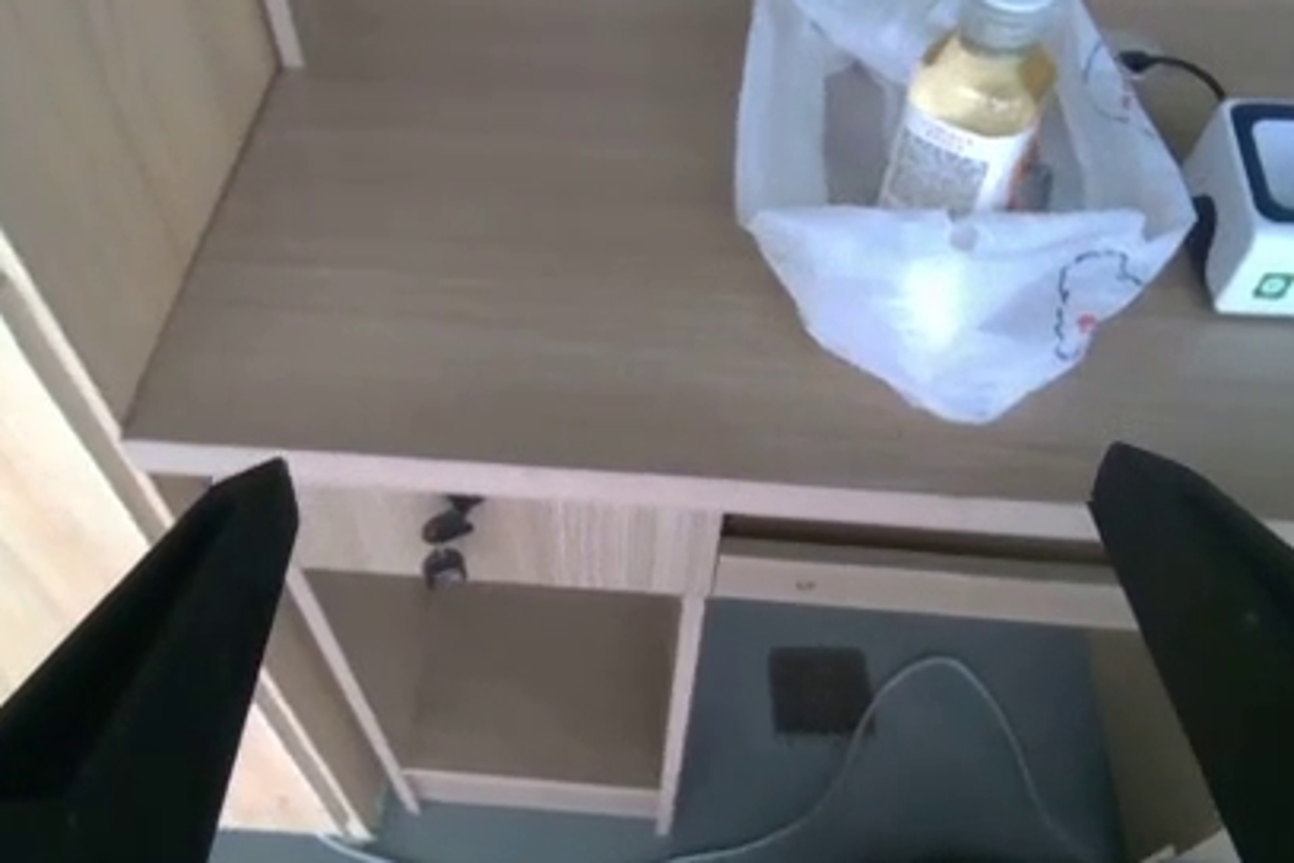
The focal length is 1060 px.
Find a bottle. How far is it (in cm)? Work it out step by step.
Pixel: (984, 74)
Opposite edges: (917, 73), (1038, 112)
Span in the image = √((1038 - 917)² + (112 - 73)²) = 127 px
Actual span ≈ 5.9 cm
Depth = focal length · actual span / span in the image = 1060 · 5.9 / 127 = 49.2 cm
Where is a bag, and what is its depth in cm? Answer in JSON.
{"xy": [962, 306], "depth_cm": 49.0}
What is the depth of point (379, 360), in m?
0.585
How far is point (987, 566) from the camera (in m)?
0.622
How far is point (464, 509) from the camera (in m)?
0.584
